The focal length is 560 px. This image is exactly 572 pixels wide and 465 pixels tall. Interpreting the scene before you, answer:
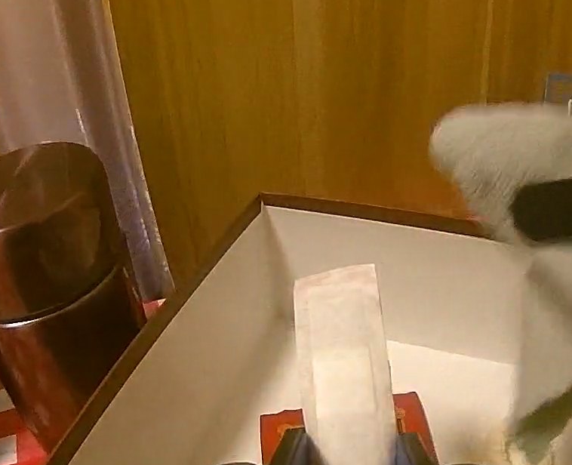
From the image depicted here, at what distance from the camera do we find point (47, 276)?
0.914ft

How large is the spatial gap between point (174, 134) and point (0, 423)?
259 mm

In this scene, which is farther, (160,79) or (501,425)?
(160,79)

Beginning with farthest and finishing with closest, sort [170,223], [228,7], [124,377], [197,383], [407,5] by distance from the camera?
[170,223], [407,5], [228,7], [197,383], [124,377]

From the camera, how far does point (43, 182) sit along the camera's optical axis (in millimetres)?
289

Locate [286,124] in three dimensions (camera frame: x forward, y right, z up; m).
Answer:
(0.439, -0.001, 0.085)

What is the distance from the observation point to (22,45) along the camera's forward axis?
1071 mm

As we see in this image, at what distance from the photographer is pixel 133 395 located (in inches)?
10.78

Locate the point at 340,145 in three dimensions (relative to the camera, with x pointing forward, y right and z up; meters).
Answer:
(0.461, 0.044, 0.072)

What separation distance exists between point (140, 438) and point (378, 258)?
19.2cm

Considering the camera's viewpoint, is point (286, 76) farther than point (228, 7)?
Yes

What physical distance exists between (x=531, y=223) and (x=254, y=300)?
0.252 meters

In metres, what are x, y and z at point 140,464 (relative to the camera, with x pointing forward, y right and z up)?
(0.279, -0.081, -0.122)

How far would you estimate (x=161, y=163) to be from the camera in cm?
42.7

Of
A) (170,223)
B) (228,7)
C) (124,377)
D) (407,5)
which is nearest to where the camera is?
(124,377)

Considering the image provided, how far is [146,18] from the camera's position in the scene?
1.204 ft

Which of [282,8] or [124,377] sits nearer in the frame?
[124,377]

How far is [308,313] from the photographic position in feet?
0.577

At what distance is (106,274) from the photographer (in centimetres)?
30.4

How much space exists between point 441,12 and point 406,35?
36mm

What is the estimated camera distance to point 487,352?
0.377m

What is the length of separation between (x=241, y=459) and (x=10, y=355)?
0.158 m

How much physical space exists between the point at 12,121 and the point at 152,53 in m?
0.946
